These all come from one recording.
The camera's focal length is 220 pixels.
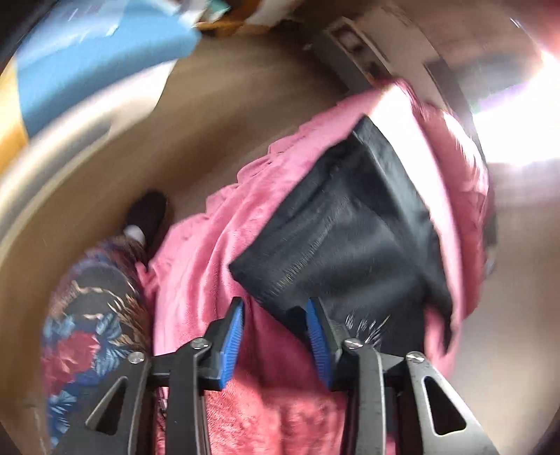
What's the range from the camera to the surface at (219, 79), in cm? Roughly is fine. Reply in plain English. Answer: I'd estimate 65 centimeters.
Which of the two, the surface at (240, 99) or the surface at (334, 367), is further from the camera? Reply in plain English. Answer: Looks like the surface at (240, 99).
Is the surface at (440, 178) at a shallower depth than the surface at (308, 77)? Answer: yep
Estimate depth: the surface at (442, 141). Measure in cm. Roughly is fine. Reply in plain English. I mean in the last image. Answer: Maybe 73 centimeters.
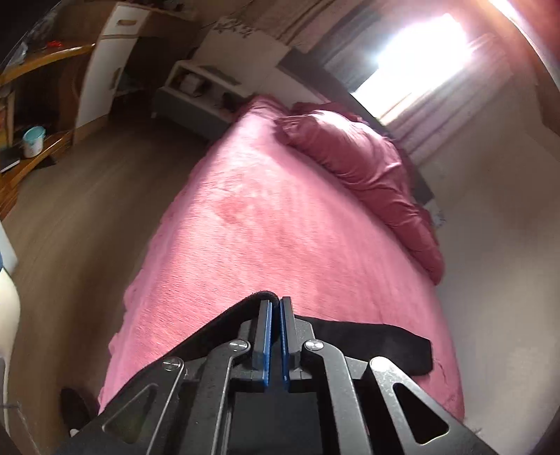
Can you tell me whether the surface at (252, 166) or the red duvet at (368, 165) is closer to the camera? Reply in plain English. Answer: The surface at (252, 166) is nearer the lens.
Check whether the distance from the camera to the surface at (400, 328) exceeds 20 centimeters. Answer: yep
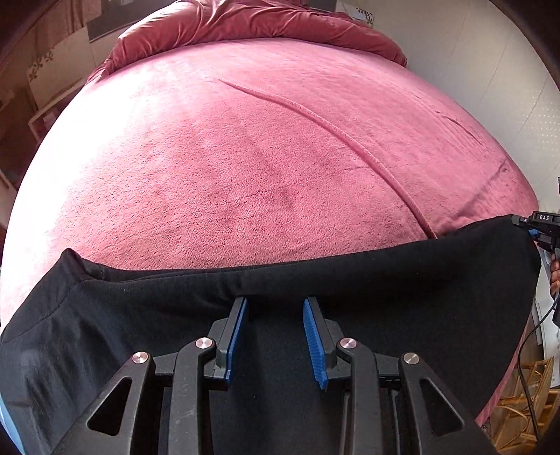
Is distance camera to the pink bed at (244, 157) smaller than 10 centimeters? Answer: nope
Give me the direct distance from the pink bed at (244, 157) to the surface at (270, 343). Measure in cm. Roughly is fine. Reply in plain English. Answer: Straight line: 14 centimeters.
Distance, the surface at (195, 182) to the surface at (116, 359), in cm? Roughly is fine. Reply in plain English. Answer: Around 14 centimeters, point to point.
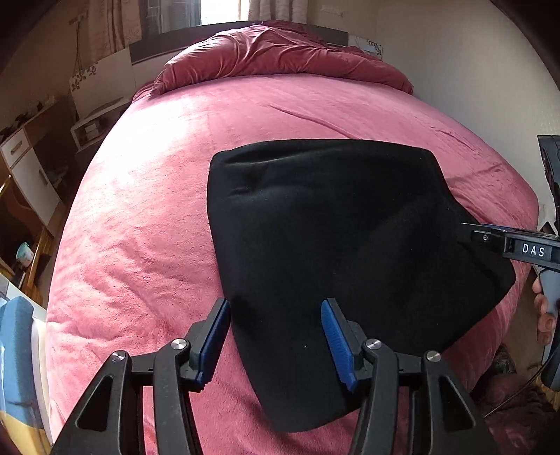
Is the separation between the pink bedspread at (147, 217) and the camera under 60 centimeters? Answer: yep
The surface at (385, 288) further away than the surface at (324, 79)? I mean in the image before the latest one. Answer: nope
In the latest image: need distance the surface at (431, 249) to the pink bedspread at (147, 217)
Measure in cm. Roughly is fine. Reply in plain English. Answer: Roughly 31 centimeters.
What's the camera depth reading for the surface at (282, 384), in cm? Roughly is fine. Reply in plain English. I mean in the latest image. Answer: That's 11 centimeters.
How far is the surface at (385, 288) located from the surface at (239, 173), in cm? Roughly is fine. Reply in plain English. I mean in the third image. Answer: Close to 13 centimeters.
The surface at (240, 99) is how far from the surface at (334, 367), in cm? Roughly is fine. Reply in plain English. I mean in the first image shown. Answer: Roughly 89 centimeters.
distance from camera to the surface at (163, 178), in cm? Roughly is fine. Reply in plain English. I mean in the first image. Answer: Somewhere near 52 centimeters.
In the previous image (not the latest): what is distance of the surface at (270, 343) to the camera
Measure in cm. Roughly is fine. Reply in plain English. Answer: 11 centimeters from the camera.
